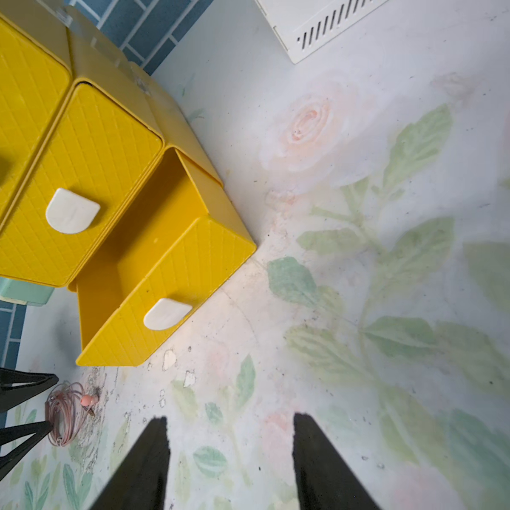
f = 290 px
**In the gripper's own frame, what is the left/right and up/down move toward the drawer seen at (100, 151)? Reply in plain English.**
The gripper is lined up with the drawer seen at (100, 151) once it moves 4 inches to the left and 2 inches up.

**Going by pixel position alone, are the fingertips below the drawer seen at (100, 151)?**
Yes.

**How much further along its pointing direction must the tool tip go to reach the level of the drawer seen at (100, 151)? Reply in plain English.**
Along the gripper's pointing direction, the drawer seen at (100, 151) lies ahead of the fingertips by 7 inches.

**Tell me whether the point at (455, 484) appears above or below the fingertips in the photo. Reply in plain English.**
The point at (455, 484) appears below the fingertips in the photo.

